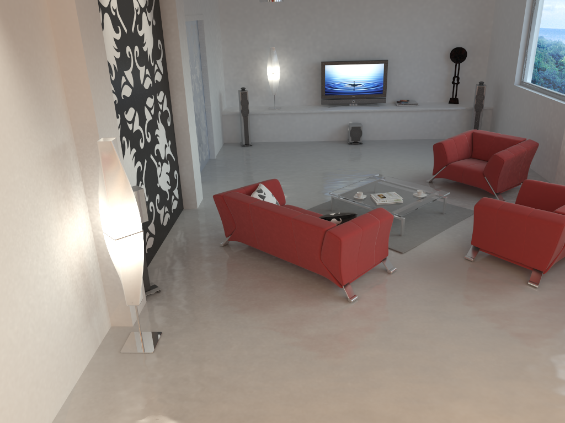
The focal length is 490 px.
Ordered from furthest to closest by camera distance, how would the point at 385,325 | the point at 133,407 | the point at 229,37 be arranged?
the point at 229,37 > the point at 385,325 > the point at 133,407

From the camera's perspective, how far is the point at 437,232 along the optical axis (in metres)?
6.00

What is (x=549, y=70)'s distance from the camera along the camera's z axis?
779 cm

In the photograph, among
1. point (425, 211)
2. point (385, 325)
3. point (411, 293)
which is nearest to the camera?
point (385, 325)

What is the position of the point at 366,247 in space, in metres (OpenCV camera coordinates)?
(0.83, 0.36, 4.81)

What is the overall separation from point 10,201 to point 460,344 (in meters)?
3.49

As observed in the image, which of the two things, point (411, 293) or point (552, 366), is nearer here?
point (552, 366)

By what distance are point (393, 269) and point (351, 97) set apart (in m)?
5.94

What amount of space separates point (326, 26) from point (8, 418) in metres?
9.03

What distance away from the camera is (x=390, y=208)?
6.01 metres

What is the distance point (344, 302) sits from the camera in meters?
4.66

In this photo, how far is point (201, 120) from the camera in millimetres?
8602

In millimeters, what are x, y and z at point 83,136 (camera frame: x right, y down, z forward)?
(-1527, -577, 3746)

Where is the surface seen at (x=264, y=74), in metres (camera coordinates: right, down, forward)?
(-0.38, -2.93, 10.41)

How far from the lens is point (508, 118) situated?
9.06 meters

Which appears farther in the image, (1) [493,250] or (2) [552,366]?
(1) [493,250]

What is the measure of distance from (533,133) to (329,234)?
17.7ft

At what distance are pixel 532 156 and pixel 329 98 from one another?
463 centimetres

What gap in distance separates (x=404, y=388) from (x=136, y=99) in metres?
3.79

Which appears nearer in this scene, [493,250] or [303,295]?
[303,295]

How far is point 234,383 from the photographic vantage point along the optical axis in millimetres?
3694

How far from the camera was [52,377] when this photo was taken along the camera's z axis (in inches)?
134

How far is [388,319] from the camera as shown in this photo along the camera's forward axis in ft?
14.4
